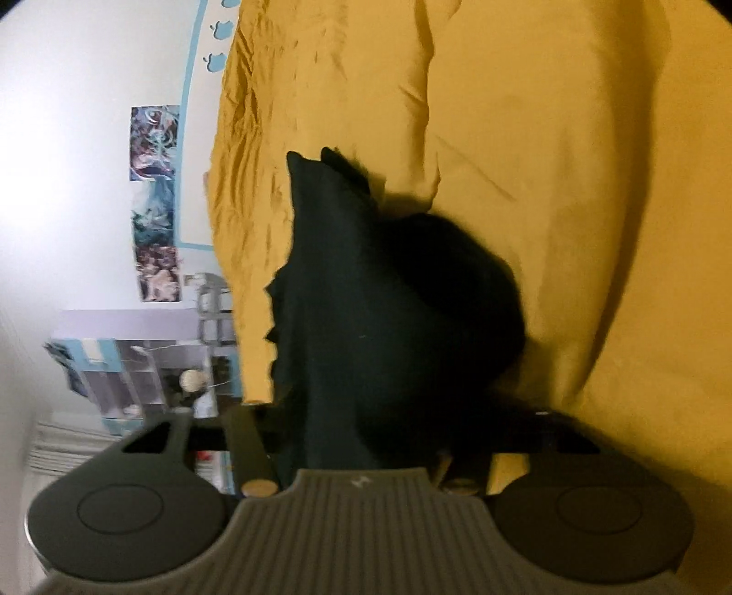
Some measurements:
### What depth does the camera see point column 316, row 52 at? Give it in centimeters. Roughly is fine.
41 cm

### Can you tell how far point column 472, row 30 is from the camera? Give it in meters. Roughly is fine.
0.10 m

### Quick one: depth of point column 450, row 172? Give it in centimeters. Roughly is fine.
15 cm

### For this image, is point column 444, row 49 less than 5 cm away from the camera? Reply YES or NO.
NO

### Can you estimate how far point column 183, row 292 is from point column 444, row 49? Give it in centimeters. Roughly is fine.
238 cm

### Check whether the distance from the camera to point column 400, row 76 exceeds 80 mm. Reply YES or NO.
YES

